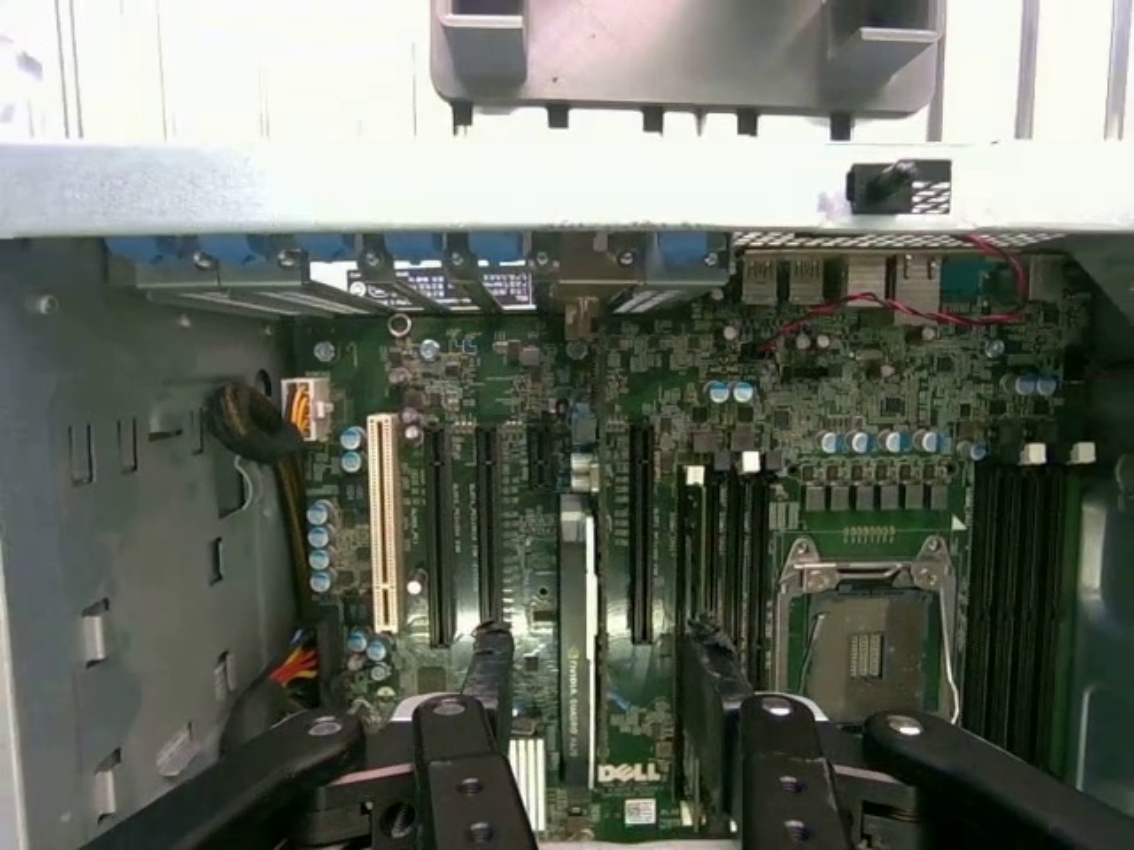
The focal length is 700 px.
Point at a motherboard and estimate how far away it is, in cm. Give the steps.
Location: (750, 464)
Edge pixels: (313, 573), (1061, 522)
Apparent size = sqrt((1061 - 313)^2 + (573 - 522)^2) = 750 px
Actual size ≈ 30.8 cm
Depth = focal length * actual size / apparent size = 700 * 30.8 / 750 = 28.7 cm
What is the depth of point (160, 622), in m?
0.19
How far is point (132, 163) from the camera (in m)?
0.12
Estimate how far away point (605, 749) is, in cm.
29.4
